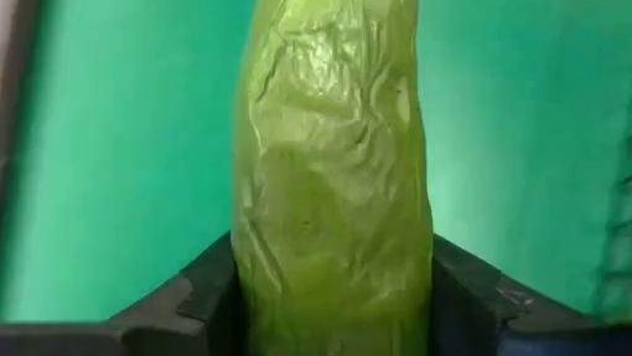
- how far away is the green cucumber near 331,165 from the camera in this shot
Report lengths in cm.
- 7.3 centimetres.
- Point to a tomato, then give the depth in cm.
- I can't find the tomato in this picture.
